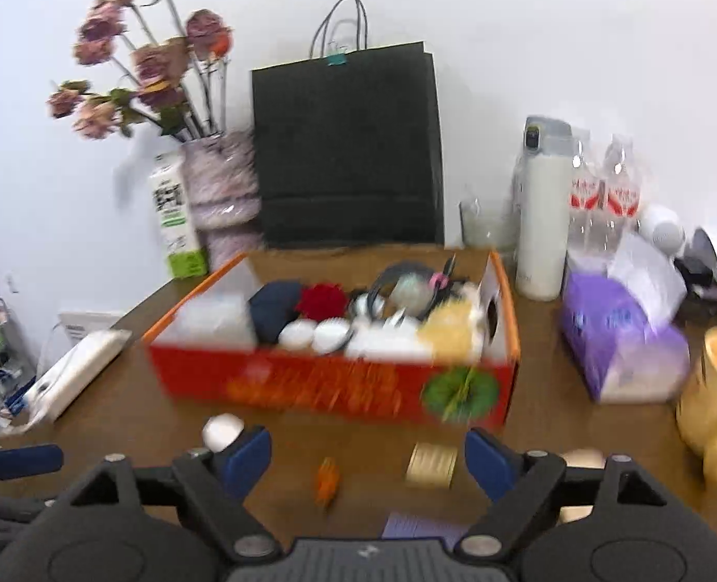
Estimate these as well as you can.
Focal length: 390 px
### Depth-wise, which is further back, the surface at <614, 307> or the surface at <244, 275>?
surface at <244, 275>

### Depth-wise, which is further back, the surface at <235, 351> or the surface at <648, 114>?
surface at <648, 114>

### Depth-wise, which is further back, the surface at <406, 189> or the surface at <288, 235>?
surface at <288, 235>

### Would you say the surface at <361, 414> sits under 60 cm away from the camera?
Yep.

